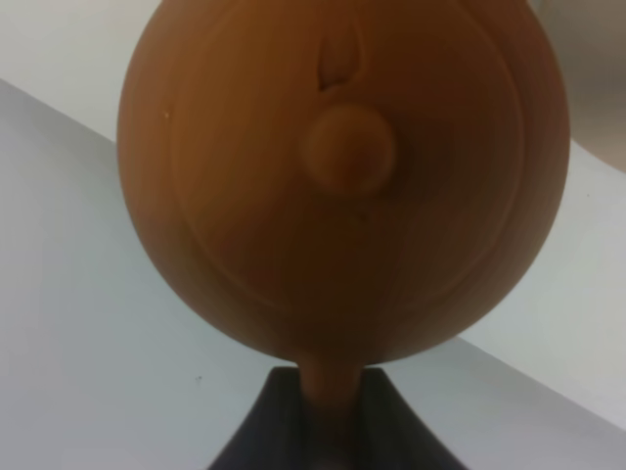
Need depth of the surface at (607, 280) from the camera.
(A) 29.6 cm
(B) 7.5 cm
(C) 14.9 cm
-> (A) 29.6 cm
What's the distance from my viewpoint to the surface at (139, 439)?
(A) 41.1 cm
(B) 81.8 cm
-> (A) 41.1 cm
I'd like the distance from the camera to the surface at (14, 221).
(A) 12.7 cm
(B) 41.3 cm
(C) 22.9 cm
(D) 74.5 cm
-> (B) 41.3 cm
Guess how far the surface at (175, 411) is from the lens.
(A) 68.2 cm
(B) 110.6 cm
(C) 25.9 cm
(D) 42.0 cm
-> (D) 42.0 cm
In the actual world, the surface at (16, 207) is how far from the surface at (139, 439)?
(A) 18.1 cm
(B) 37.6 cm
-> (A) 18.1 cm
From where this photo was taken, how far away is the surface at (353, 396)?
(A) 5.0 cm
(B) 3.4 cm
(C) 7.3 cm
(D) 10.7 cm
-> (D) 10.7 cm
